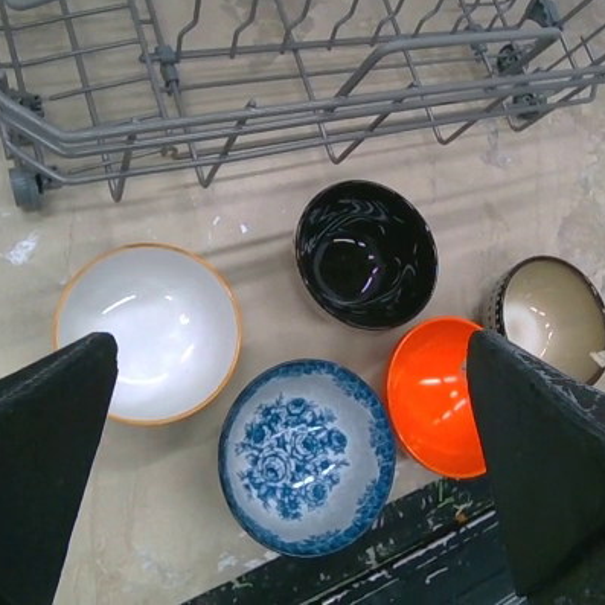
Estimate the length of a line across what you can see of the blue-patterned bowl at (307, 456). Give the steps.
Real size ≈ 11.7 cm
Edge pixels: (307, 360), (307, 555)
Size in pixels = 555 - 360 = 195 px
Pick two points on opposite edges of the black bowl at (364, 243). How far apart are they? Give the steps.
Real size ≈ 10.9 cm
Edge pixels: (366, 182), (366, 328)
Size in pixels = 328 - 182 = 146 px
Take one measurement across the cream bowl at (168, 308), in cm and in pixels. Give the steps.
Real size ≈ 11.3 cm
Edge pixels: (96, 257), (208, 401)
Size in pixels = √((208 - 96)² + (401 - 257)²) = 182 px
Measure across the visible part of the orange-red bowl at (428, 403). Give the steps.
Real size ≈ 10.7 cm
Edge pixels: (432, 319), (437, 471)
Size in pixels = √((437 - 432)² + (471 - 319)²) = 152 px
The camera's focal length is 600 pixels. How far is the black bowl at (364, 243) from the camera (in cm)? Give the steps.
Depth = focal length · real size / size in pixels = 600 · 10.9 / 146 = 44.8 cm
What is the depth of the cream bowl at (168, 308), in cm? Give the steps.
Depth = focal length · real size / size in pixels = 600 · 11.3 / 182 = 37.3 cm
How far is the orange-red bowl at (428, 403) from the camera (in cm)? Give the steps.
Depth = focal length · real size / size in pixels = 600 · 10.7 / 152 = 42.2 cm
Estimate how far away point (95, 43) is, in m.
0.459
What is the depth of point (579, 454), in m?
0.086
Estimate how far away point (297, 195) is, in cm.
48.9
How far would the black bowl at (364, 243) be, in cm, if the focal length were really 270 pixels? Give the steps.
Depth = focal length · real size / size in pixels = 270 · 10.9 / 146 = 20.2 cm
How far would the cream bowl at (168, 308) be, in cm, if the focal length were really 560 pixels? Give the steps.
Depth = focal length · real size / size in pixels = 560 · 11.3 / 182 = 34.8 cm
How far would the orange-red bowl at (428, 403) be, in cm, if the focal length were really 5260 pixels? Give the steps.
Depth = focal length · real size / size in pixels = 5260 · 10.7 / 152 = 370.3 cm
